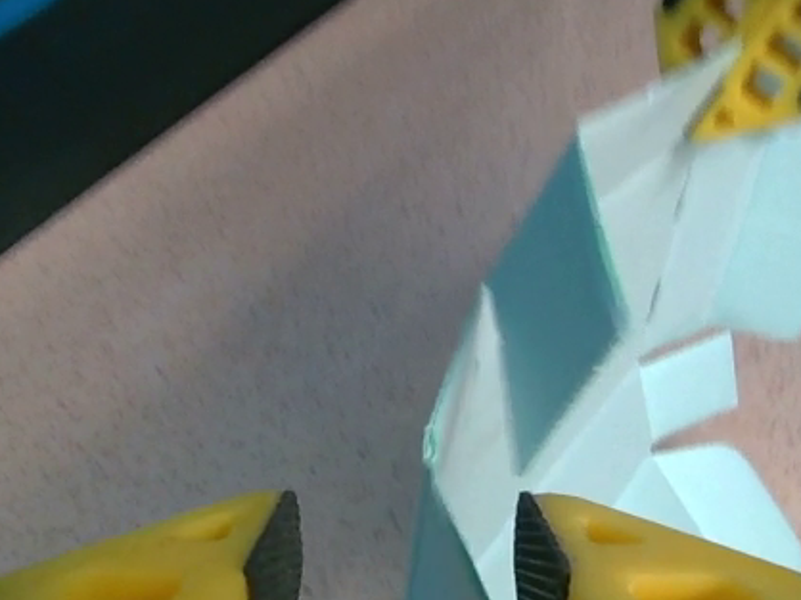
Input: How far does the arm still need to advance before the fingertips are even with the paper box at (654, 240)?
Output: It's 16 centimetres.
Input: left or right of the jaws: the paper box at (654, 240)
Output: The answer is right.
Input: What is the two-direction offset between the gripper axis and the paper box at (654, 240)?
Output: Shift 8 centimetres to the right and 4 centimetres down.
